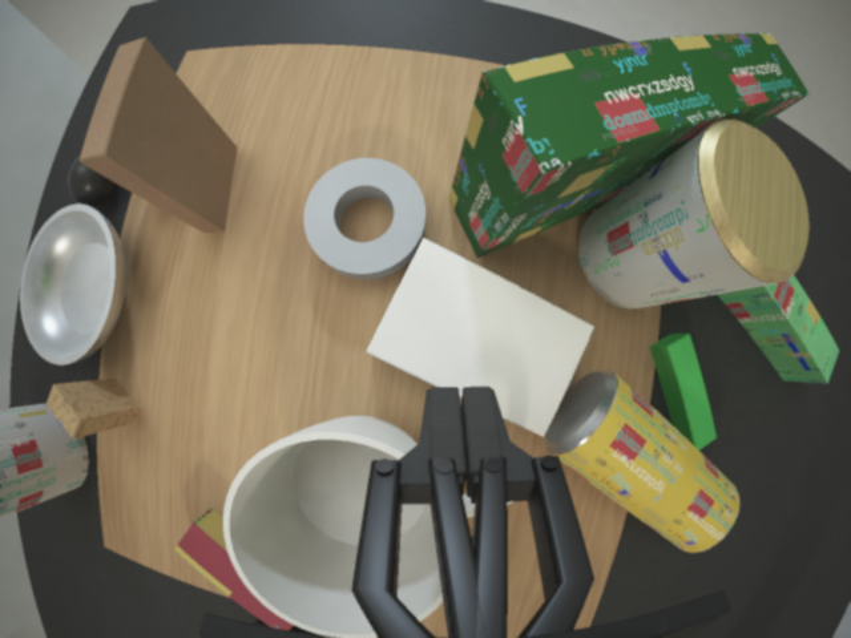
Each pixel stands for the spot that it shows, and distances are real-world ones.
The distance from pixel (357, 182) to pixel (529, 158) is 12.0 cm.
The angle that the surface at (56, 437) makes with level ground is 90°.
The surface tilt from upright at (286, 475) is 7°.
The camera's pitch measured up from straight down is 4°.
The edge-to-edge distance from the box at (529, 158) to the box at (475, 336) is 1.0 cm.
